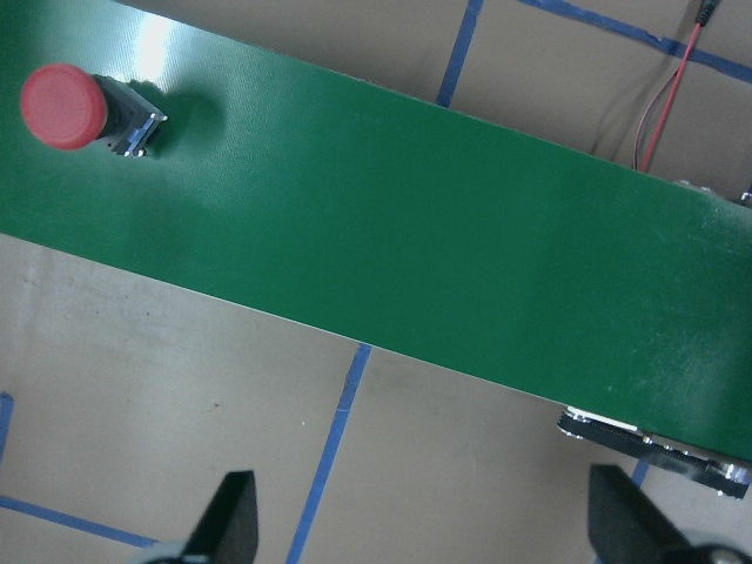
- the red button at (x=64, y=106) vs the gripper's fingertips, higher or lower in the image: Higher
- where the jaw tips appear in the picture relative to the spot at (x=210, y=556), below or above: Above
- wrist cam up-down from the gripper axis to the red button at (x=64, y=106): Up 0.13 metres
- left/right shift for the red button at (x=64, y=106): Left 0.17 metres
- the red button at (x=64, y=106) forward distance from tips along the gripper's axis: 0.13 metres
